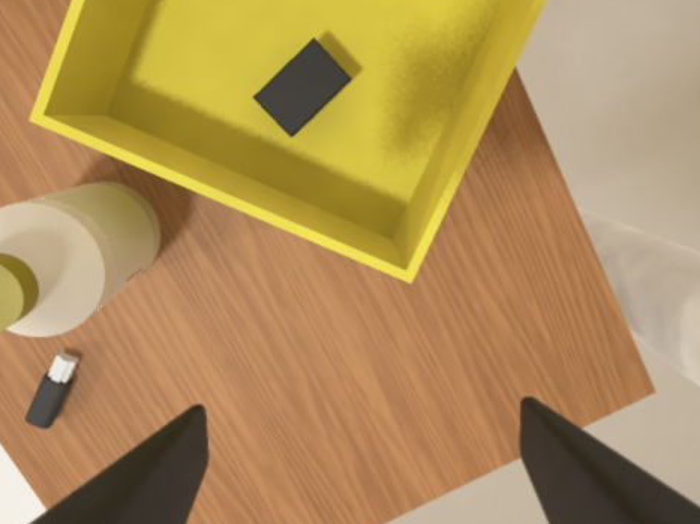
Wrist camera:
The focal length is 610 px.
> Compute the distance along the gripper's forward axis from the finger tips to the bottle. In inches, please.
Roughly 5 inches.
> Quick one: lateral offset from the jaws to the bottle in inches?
Left: 5 inches.
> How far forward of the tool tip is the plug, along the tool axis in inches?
Roughly 9 inches.
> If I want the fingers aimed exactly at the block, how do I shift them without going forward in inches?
Left: 1 inch / up: 4 inches.
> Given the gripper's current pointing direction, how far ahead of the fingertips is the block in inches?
Roughly 8 inches.
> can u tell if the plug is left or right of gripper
Left.
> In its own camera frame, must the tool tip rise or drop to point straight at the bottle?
Up.
